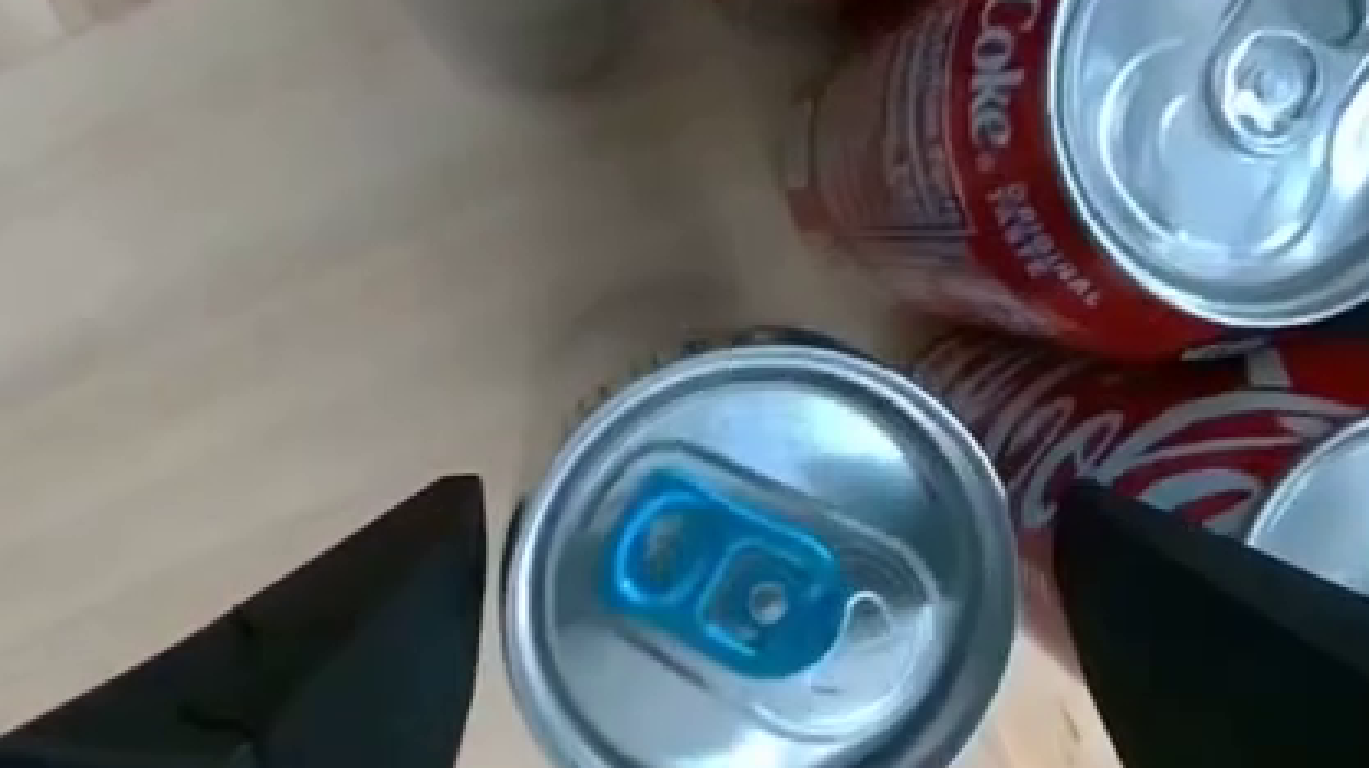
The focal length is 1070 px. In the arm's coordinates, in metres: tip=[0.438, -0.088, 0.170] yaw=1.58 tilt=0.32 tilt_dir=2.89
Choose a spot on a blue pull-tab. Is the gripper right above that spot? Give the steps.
Blue pull-tab: at (753, 579)
Going straight down, the gripper lands at: (798, 518)
Gap right in the image ≈ -0.005 m
Gap up in the image ≈ -0.005 m
Image right, in the arm's axes = (cos(yaw), sin(yaw)) = (cos(1.58), sin(1.58)) = (-0.009, 1.000)
Image up, in the arm's axes = (-sin(yaw), cos(yaw)) = (-1.000, -0.009)
Move = gap right × image right + gap up × image up = -0.005 × (-0.009, 1.000) + (-0.005) × (-1.000, -0.009) = (0.005, -0.005) m
Goal = tip + move = (0.438, -0.088) + (0.005, -0.005) = (0.443, -0.093) m
Length of the move = √(0.005² + (-0.005)²) = 0.007 m
Lined up (within 0.02 m)? 0.007 < 0.02, so yes
